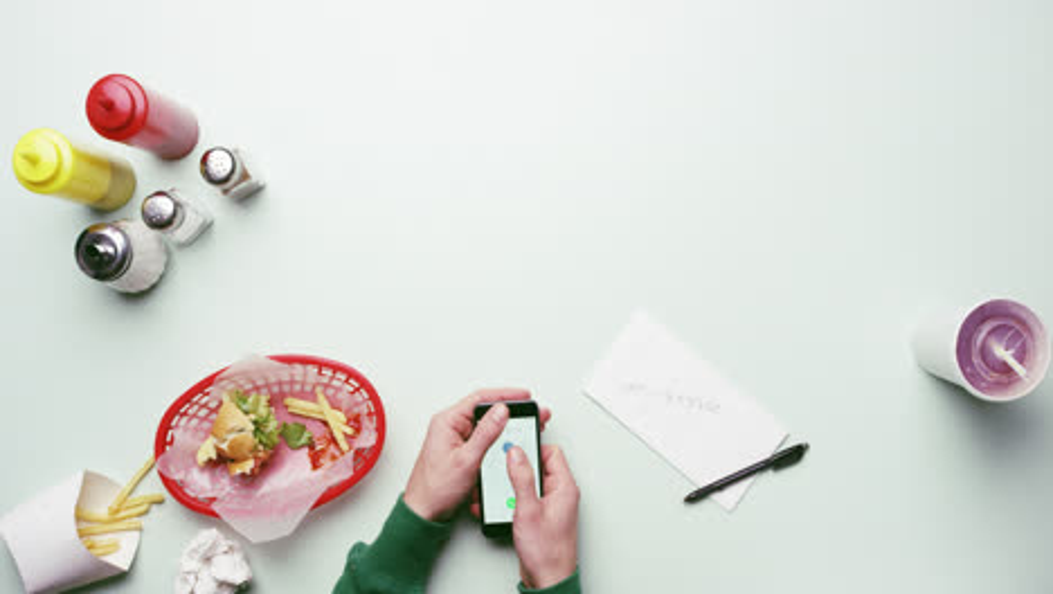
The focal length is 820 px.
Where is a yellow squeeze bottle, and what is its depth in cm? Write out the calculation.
Pixel: (73, 172)
Endpoints: (14, 151), (131, 192)
Apparent span = √((131 − 14)² + (192 − 151)²) = 124 px
Actual span ≈ 11.7 cm
Distance = focal length × actual span / apparent span = 820 × 11.7 / 124 = 77.4 cm
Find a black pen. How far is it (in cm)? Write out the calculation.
Pixel: (750, 471)
Endpoints: (685, 500), (806, 448)
Apparent span = √((806 − 685)² + (500 − 448)²) = 132 px
Actual span ≈ 13.0 cm
Distance = focal length × actual span / apparent span = 820 × 13.0 / 132 = 80.8 cm
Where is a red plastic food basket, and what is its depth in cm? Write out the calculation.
Pixel: (210, 406)
Endpoints: (154, 442), (383, 410)
Apparent span = √((383 − 154)² + (442 − 410)²) = 231 px
Actual span ≈ 23.3 cm
Distance = focal length × actual span / apparent span = 820 × 23.3 / 231 = 82.7 cm
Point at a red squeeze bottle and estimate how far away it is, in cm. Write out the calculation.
Pixel: (140, 118)
Endpoints: (88, 93), (196, 142)
Apparent span = √((196 − 88)² + (142 − 93)²) = 119 px
Actual span ≈ 11.3 cm
Distance = focal length × actual span / apparent span = 820 × 11.3 / 119 = 77.9 cm
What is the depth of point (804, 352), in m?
0.824
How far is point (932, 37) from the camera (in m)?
0.839
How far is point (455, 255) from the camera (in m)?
0.842
